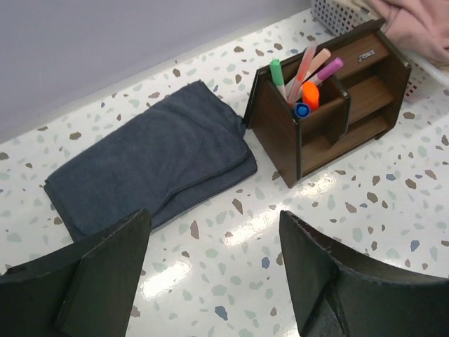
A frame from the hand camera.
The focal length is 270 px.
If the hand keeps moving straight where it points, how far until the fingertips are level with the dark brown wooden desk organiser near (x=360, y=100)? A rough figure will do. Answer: Approximately 250 millimeters
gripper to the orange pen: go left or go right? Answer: Right
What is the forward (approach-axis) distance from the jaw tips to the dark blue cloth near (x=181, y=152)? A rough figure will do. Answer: Approximately 229 millimeters
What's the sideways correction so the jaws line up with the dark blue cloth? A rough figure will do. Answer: 65 millimeters to the left
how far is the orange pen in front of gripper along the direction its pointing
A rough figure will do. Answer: Approximately 197 millimeters
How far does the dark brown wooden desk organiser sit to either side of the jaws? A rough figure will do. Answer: 198 millimeters to the right
